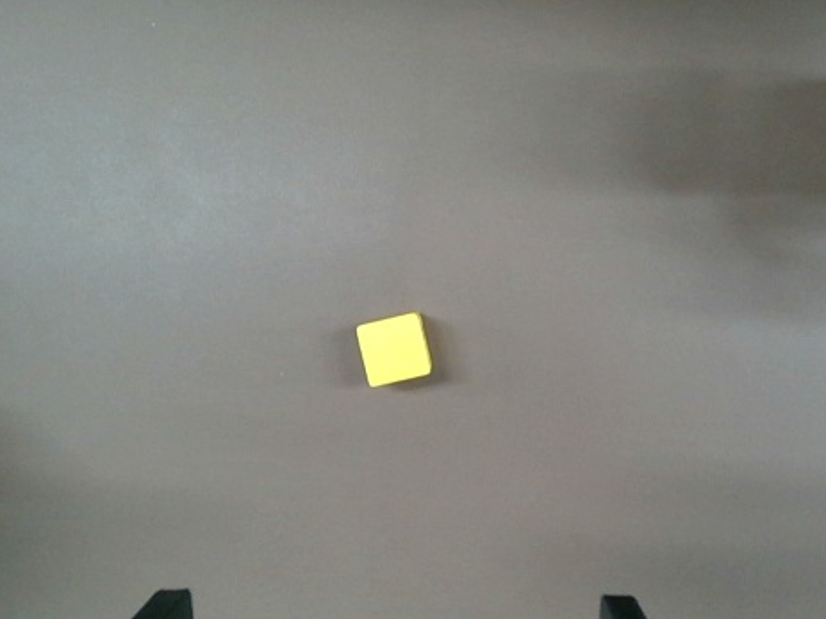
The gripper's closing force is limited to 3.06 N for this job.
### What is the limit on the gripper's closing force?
3.06 N

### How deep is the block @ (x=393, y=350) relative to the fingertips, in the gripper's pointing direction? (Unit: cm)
38.1 cm

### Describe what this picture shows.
A single yellow block sits on a plain greyish-brown surface, with two dark gripper tips at the bottom edge.

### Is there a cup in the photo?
No, there is no cup in the photo.

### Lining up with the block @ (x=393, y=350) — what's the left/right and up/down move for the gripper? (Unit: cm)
left 2.9 cm and up 2.4 cm

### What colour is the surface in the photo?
Greyish brown

